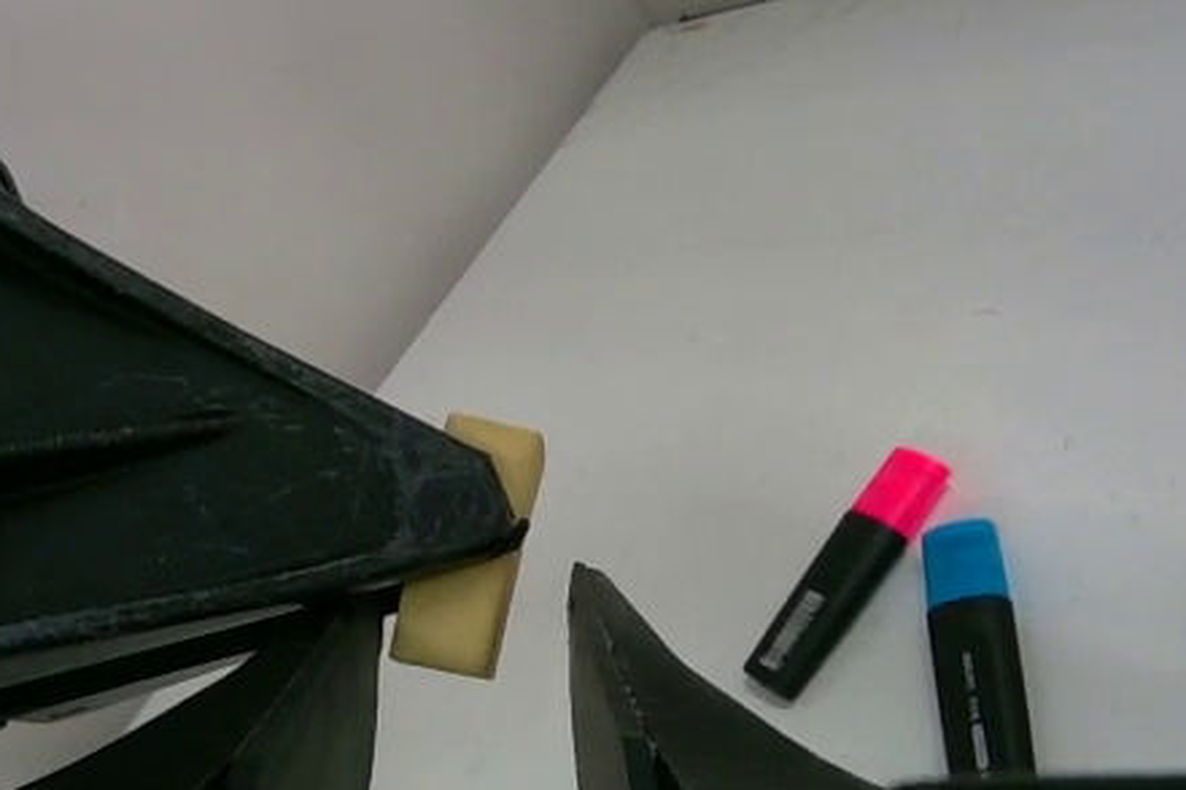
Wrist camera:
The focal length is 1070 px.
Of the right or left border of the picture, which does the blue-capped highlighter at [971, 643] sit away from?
Left.
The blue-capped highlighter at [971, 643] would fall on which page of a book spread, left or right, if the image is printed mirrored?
Left.
